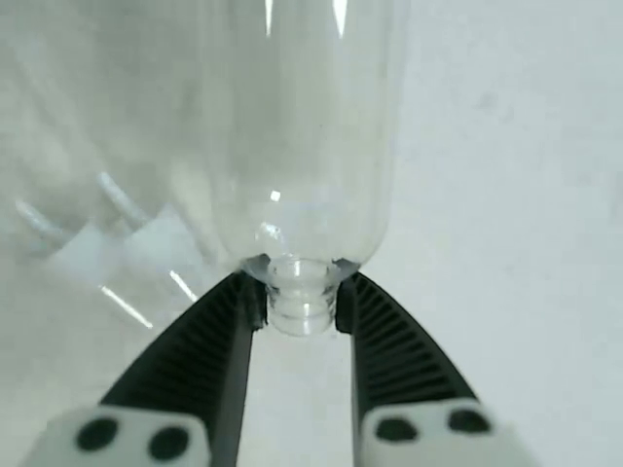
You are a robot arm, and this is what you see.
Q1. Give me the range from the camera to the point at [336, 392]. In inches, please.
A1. Its depth is about 8.4 in.

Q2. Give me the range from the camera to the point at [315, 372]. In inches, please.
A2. Its depth is about 8.2 in.

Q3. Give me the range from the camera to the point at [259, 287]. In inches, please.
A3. Its depth is about 5.0 in.

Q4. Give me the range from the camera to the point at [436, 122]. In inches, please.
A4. Its depth is about 6.5 in.

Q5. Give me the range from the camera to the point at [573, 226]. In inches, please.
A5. Its depth is about 7.6 in.

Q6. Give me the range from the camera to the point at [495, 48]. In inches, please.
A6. Its depth is about 6.2 in.

